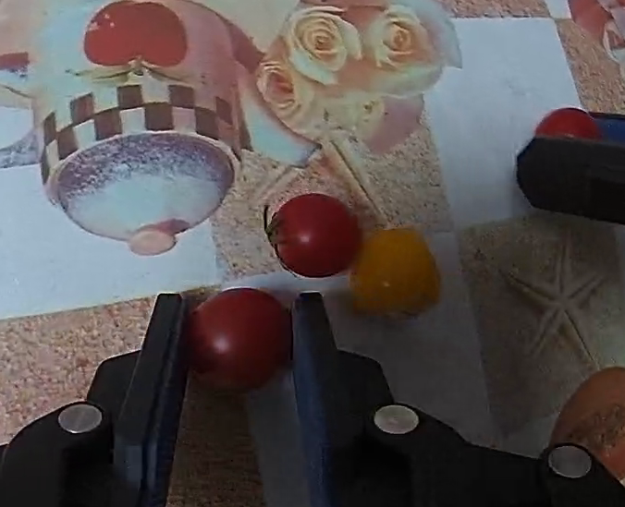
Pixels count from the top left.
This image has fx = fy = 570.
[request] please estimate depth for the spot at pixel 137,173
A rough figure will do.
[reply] Approximately 13 cm.
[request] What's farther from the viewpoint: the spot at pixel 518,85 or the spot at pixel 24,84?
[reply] The spot at pixel 518,85.
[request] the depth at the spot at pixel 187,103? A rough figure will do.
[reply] Approximately 14 cm.
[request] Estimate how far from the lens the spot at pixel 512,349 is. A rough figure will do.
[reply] Approximately 16 cm.
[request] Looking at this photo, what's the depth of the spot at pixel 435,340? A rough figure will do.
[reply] Approximately 15 cm.
